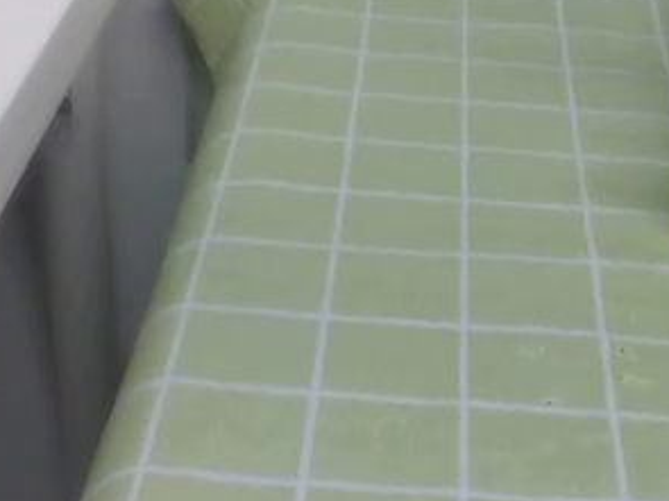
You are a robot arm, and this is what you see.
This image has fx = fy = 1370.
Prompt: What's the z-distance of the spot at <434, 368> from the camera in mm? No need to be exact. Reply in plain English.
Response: Roughly 468 mm from the viewpoint.

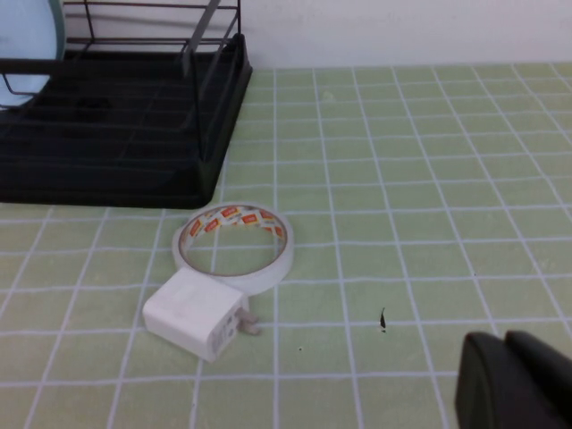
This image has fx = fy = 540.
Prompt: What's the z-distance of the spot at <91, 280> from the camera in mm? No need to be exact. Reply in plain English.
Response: Roughly 415 mm from the viewpoint.

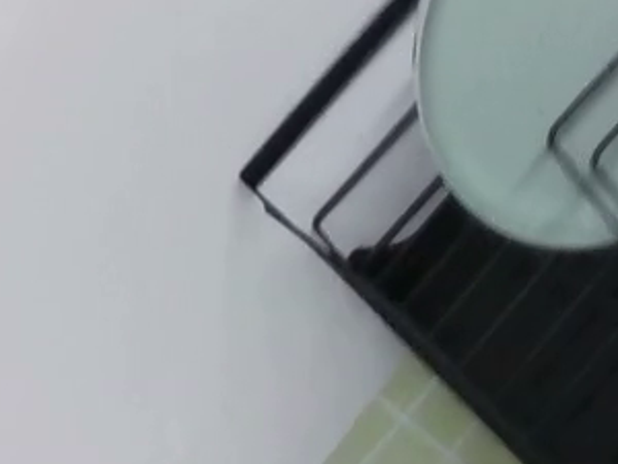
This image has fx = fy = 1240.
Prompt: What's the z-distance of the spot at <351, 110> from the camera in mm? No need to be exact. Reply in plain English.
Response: Roughly 664 mm from the viewpoint.

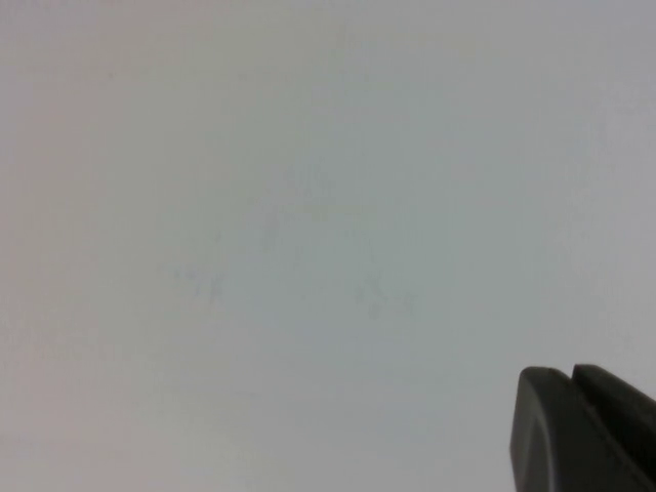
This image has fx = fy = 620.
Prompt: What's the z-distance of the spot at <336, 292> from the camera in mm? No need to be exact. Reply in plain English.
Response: Roughly 632 mm from the viewpoint.

